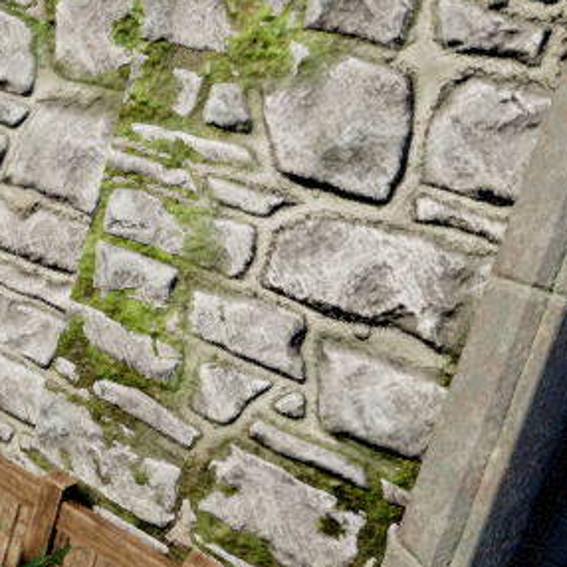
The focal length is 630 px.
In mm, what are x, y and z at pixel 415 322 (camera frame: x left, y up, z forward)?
(-617, -180, 3268)

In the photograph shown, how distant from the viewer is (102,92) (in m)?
3.81

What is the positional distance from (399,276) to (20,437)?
8.83 feet

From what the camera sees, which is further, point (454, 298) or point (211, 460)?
point (211, 460)

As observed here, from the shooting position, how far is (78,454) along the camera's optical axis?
3923mm

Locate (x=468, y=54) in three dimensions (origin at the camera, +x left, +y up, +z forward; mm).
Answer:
(-855, 1096, 3140)

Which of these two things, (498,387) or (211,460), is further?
(211,460)

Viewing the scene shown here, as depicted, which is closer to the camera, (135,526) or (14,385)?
(135,526)

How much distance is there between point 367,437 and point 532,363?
0.89 meters

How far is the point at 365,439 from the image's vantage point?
3367 mm

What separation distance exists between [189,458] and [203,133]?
188 centimetres

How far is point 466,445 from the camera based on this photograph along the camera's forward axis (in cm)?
301

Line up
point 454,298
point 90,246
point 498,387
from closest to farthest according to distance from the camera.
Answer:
point 498,387
point 454,298
point 90,246

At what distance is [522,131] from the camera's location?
3090 mm

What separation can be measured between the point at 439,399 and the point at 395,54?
171 cm

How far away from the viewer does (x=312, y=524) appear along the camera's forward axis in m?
3.47

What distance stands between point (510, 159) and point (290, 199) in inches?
41.7

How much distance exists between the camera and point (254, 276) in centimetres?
351

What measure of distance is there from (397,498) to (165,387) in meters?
1.37

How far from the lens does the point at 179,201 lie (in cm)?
364

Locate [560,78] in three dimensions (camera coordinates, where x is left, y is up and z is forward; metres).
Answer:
(-1.18, 0.91, 2.97)

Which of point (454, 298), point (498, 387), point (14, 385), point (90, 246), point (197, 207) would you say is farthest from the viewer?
point (14, 385)

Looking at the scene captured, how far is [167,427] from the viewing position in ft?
12.2
